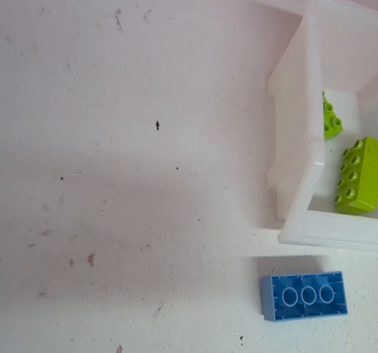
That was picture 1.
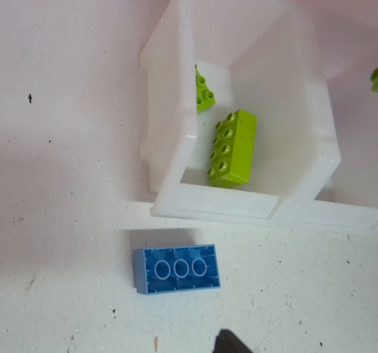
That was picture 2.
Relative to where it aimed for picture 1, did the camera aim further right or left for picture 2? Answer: right
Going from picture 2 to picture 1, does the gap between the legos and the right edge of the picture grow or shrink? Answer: shrink
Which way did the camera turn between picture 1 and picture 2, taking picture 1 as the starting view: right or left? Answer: right
